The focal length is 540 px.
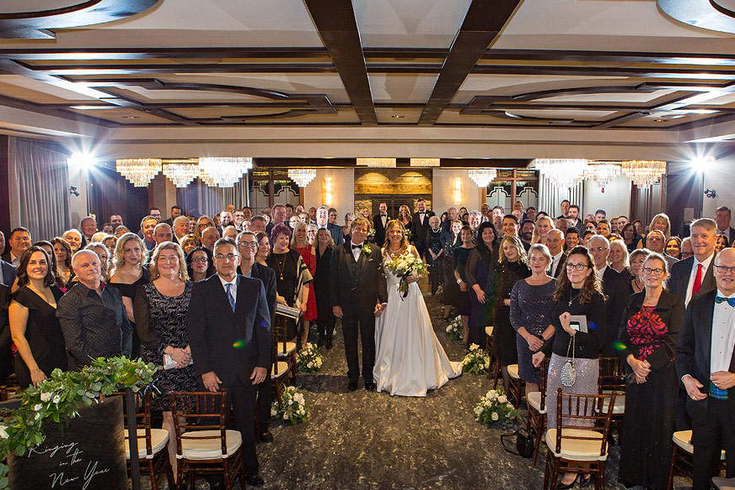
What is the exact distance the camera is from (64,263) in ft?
18.2

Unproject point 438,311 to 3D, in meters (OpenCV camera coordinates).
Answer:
(1.42, 1.33, 10.48)

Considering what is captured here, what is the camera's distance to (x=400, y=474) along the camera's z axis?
169 inches

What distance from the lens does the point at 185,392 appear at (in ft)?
12.5

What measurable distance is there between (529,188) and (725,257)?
16480 mm

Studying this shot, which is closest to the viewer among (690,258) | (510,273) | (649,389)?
(649,389)

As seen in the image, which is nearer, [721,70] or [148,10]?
[148,10]

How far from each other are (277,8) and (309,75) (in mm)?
2197

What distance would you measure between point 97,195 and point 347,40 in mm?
13044

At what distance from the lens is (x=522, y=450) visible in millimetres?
4483

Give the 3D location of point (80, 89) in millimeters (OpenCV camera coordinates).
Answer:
(-3501, -1901, 6991)

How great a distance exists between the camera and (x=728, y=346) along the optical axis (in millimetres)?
3180

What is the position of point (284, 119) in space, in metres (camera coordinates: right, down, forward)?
(-1.47, -2.24, 9.88)

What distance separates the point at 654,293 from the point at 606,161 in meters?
8.11

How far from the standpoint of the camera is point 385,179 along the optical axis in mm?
17923

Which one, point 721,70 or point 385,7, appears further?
point 721,70

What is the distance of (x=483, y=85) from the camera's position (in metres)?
6.53

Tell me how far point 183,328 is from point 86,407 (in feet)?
3.81

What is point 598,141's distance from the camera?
10.8 meters

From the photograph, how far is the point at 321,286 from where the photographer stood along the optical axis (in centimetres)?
763

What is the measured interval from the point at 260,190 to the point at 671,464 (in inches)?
688

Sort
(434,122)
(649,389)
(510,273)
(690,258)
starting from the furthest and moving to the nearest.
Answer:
(434,122)
(510,273)
(690,258)
(649,389)
